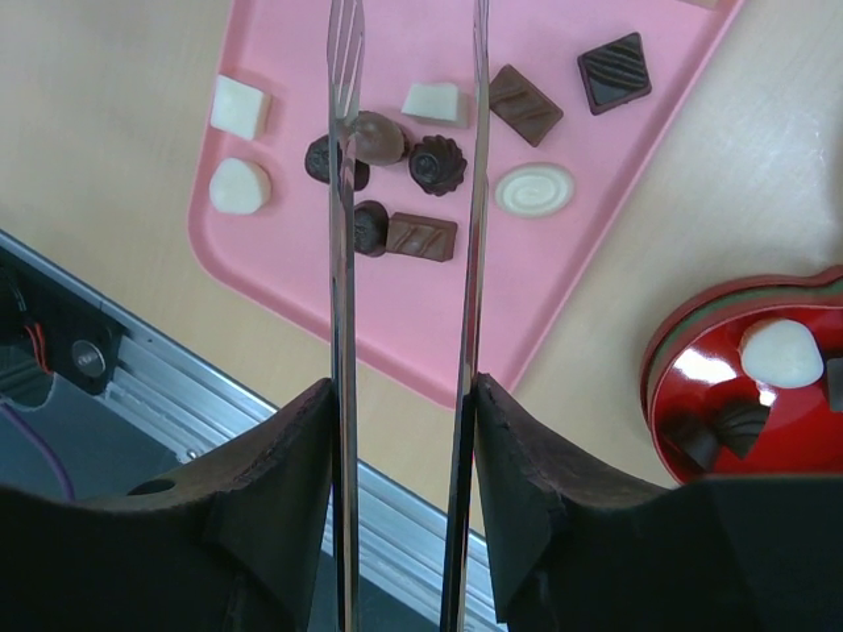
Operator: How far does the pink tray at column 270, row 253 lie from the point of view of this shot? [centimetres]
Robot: 31.4 centimetres
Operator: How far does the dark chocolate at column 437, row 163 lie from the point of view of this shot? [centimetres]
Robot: 25.1 centimetres
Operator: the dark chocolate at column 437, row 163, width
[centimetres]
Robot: 2.7 centimetres
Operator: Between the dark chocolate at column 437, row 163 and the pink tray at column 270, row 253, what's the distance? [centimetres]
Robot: 12.3 centimetres
